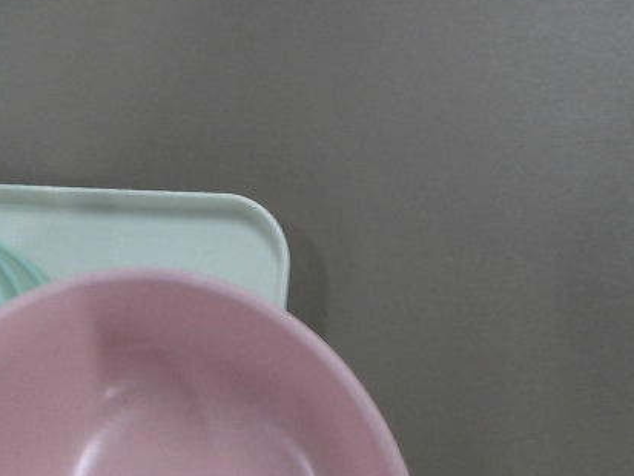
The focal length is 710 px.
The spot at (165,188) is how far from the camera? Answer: Approximately 0.369 meters
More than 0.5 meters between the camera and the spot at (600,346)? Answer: No
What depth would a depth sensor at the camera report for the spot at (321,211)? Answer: Approximately 0.349 meters
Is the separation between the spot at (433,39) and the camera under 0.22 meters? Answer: No
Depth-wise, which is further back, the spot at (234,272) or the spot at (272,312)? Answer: The spot at (234,272)
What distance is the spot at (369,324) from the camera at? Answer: Approximately 0.333 meters
